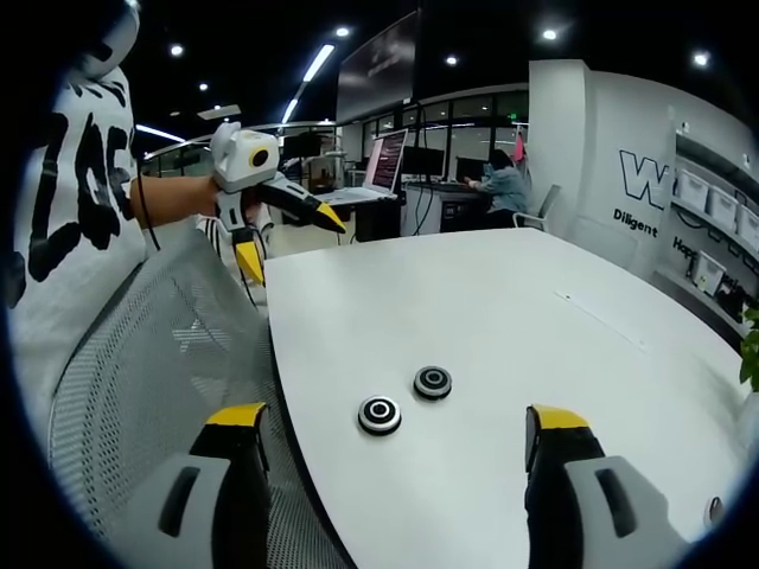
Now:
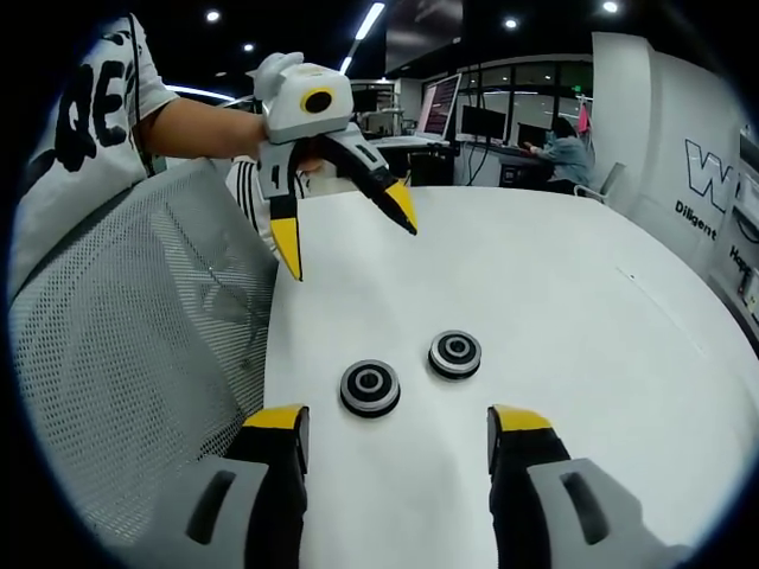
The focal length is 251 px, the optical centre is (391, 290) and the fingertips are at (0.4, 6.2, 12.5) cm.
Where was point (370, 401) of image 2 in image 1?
[382, 423]
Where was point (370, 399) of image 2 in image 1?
[382, 422]
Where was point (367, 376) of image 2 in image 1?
[377, 406]
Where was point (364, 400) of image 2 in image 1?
[378, 422]
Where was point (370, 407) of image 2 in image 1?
[382, 427]
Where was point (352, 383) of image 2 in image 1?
[368, 412]
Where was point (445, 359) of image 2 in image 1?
[426, 387]
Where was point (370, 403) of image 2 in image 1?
[382, 424]
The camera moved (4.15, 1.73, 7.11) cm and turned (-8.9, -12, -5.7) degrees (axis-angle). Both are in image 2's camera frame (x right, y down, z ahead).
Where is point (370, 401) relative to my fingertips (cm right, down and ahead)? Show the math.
In image 1: (382, 423)
Lens distortion: small
Corrected for the turn = (382, 423) rotated by (8.9, 12, 5.7) degrees = (423, 379)
Disparity in x = 423 - 370 = 53 px
Pixels from centre = 423 - 391 = 32 px
Depth = (focal length * move right - pixels from centre * move ahead) / disparity = (251 * 4.15 - 32 * 7.11) / 53 = (1041.65 - 227.52) / 53 = 814.13 / 53 = 15.4 cm
Right of the camera: about -1.4 cm
Down from the camera: about 7.3 cm
From the fingertips = (right, down, depth) - fingertips = (-1.4, 7.3, 15.4) - (0.4, 6.2, 12.5) = (-1.8, 1.1, 2.9) cm
If I closed now, would that point be between the fingertips? no
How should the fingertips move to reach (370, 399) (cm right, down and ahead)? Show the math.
In image 1: (382, 422)
Lens distortion: small
Corrected for the turn = (382, 422) rotated by (8.9, 12, 5.7) degrees = (423, 378)
Disparity in x = 423 - 370 = 53 px
Pixels from centre = 423 - 391 = 32 px
Depth = (focal length * move right - pixels from centre * move ahead) / disparity = (251 * 4.15 - 32 * 7.11) / 53 = (1041.65 - 227.52) / 53 = 814.13 / 53 = 15.4 cm
Right of the camera: about -1.4 cm
Down from the camera: about 7.2 cm
From the fingertips = (right, down, depth) - fingertips = (-1.4, 7.2, 15.4) - (0.4, 6.2, 12.5) = (-1.8, 1.0, 2.9) cm
If I closed now, would that point be between the fingertips? no
